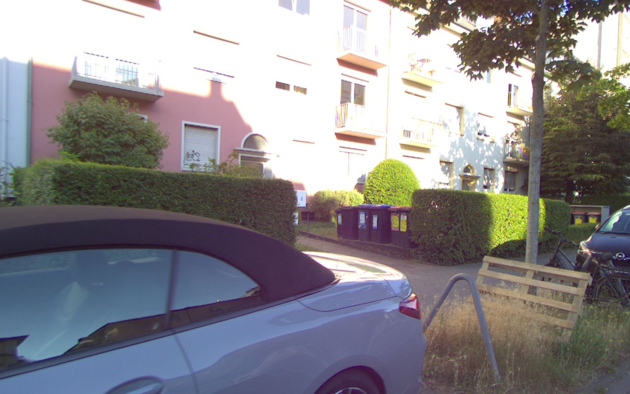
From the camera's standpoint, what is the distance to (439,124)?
20.7 meters

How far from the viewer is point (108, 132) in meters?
10.2

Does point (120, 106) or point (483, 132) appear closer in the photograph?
point (120, 106)

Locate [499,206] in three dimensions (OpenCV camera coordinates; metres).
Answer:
(4.81, 0.24, 10.94)

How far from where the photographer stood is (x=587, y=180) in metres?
25.7

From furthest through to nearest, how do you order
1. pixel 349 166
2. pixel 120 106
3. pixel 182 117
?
pixel 349 166, pixel 182 117, pixel 120 106

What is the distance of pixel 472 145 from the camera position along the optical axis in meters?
23.6

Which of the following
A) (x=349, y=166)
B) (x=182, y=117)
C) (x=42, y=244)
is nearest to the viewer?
(x=42, y=244)

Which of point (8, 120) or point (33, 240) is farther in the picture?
point (8, 120)

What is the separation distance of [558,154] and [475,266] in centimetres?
2012

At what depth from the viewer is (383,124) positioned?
60.4 feet

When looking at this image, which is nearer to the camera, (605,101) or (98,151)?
(98,151)

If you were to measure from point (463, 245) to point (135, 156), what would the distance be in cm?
798

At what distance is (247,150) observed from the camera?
15.3m

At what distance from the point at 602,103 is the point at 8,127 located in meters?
20.2

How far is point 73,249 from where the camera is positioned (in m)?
1.65

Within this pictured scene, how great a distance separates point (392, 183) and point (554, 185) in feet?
46.4

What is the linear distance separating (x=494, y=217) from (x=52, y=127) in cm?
1085

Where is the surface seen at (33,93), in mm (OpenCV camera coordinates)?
(-7388, -2607, 11773)

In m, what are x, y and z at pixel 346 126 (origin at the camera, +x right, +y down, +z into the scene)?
(1.30, -2.71, 17.17)

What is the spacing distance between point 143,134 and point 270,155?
19.3 ft

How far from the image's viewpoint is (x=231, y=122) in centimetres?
1508

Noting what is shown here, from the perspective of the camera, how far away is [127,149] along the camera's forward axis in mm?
10388
